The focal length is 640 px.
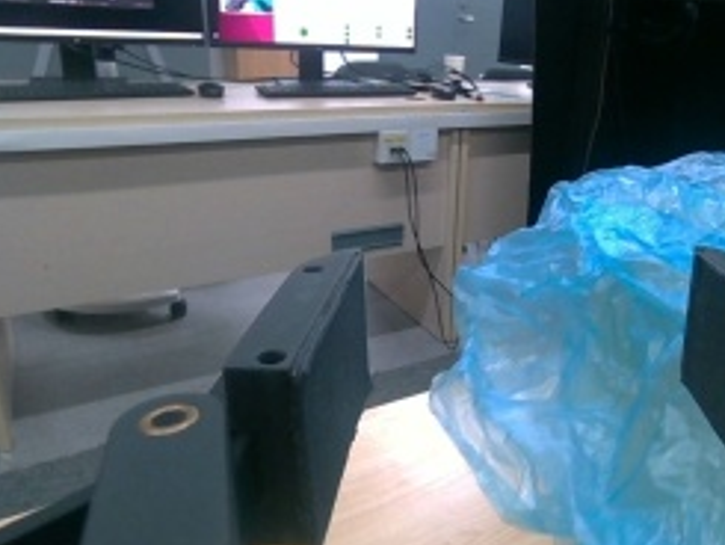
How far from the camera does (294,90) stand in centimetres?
174.7

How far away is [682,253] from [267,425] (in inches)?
5.70

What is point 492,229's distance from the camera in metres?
1.90

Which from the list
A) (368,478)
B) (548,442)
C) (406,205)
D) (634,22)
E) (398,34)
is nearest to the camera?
(548,442)

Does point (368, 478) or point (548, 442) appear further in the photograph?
point (368, 478)

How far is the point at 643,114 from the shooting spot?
150.4 cm

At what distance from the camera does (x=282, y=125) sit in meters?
1.52

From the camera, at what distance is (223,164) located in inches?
59.85

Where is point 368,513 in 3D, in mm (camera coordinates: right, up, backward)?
(6, -188, -508)

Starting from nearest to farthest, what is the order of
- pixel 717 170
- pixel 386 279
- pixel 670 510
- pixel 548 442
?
pixel 670 510
pixel 548 442
pixel 717 170
pixel 386 279

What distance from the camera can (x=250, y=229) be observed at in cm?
160.8

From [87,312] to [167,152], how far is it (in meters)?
0.80

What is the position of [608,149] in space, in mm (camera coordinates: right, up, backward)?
(610, 307, -1525)

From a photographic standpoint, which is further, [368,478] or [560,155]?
[560,155]

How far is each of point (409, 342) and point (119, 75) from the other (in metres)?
1.13

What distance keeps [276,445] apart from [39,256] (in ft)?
5.02

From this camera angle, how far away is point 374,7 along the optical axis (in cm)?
186.3

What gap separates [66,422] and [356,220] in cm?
84.2

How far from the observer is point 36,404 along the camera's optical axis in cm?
171.7

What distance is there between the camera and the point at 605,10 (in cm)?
139.2

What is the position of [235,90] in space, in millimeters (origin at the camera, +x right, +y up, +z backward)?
(-330, 484, -1766)

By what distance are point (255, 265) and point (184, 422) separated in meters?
1.60
